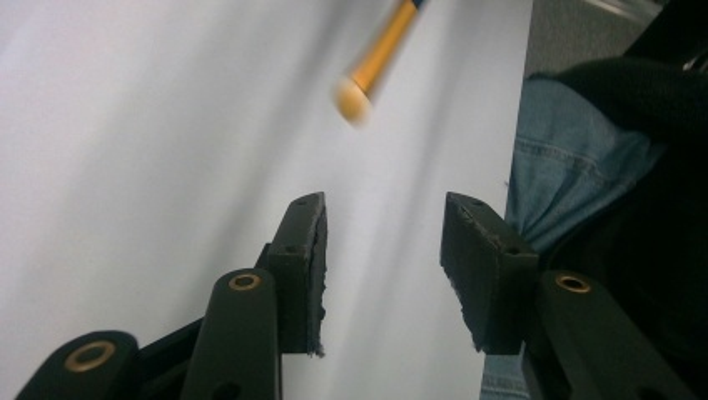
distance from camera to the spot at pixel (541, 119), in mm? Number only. 311
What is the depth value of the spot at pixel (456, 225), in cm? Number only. 9.6
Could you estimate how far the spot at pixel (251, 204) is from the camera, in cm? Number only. 18.0
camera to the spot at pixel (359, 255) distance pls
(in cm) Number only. 18.3
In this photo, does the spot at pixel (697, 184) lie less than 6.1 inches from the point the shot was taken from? No
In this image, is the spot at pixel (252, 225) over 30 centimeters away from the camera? No
